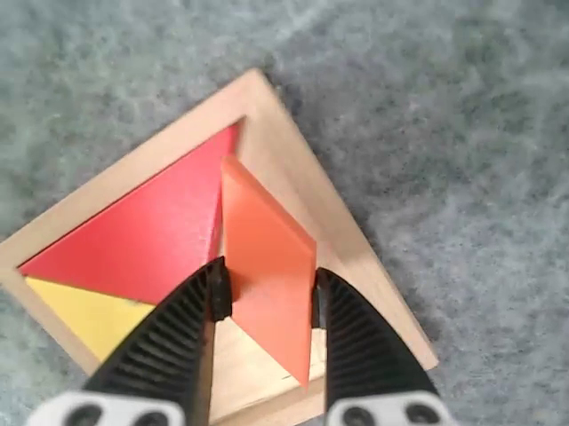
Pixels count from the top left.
At what distance from the camera does point (93, 109) appear?

~13.2 centimeters

Looking at this photo, what's the depth of point (164, 23)?

~12.1 centimeters

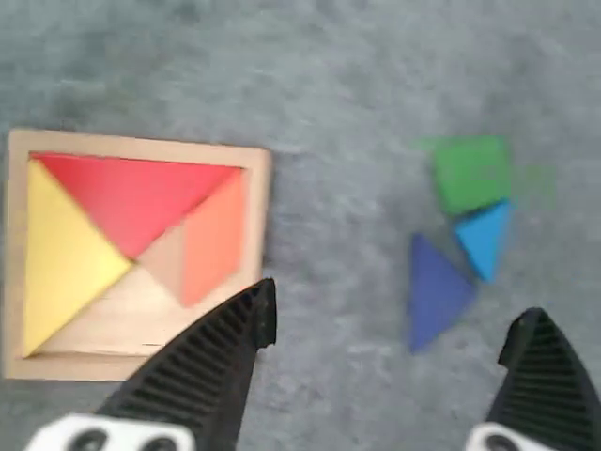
At what distance from the camera does point (490, 382) appear?

~24.1 centimeters

Looking at this photo, what's the depth of point (544, 324)?

~10.6 centimeters

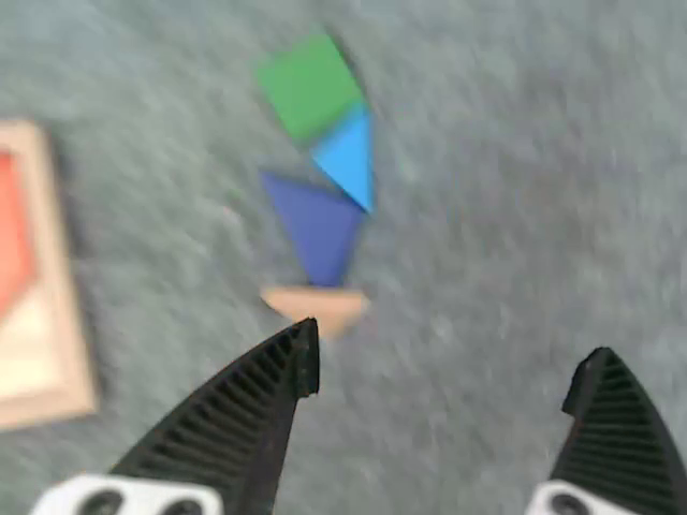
At what distance from the camera does point (421, 137) appear?

~22.3 centimeters

Looking at this photo, what's the depth of point (19, 292)?

~19.6 centimeters

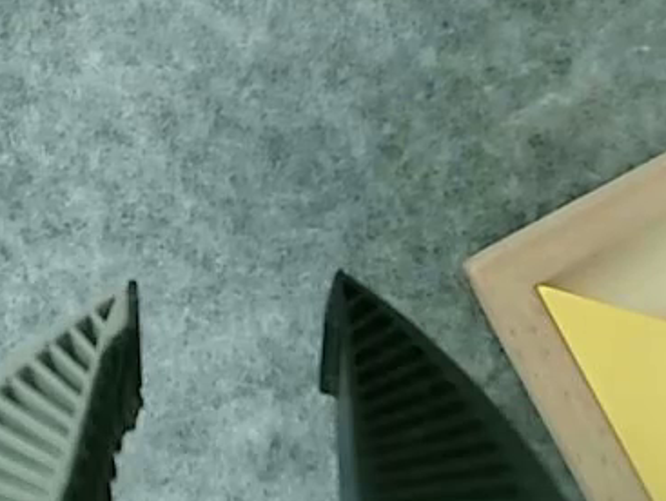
At what distance from the camera does point (186, 191) appear?

~17.2 centimeters

Looking at this photo, what's the depth of point (149, 305)?

~17.4 centimeters

